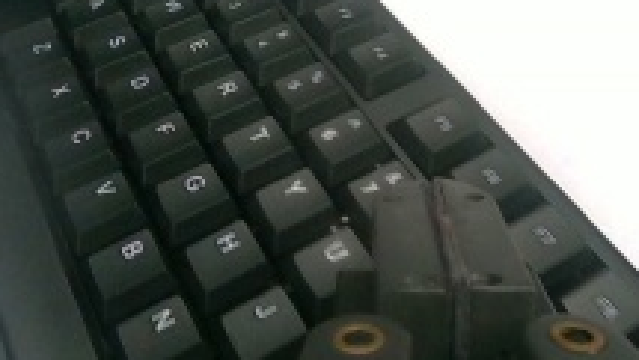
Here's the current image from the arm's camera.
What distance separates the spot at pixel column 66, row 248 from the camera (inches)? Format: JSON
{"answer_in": 5.9}
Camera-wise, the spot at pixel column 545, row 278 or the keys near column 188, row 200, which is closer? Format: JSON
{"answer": "spot at pixel column 545, row 278"}
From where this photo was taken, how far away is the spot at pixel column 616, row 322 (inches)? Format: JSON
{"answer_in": 4.8}
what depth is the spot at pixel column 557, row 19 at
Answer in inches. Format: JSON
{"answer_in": 8.2}
